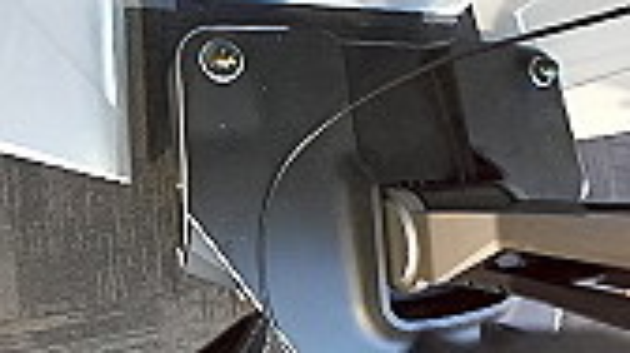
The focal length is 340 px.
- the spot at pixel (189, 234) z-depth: 15.4 inches
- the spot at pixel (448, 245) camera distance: 12.9 inches
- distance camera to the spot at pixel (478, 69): 21.7 inches
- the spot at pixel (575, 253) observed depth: 9.0 inches
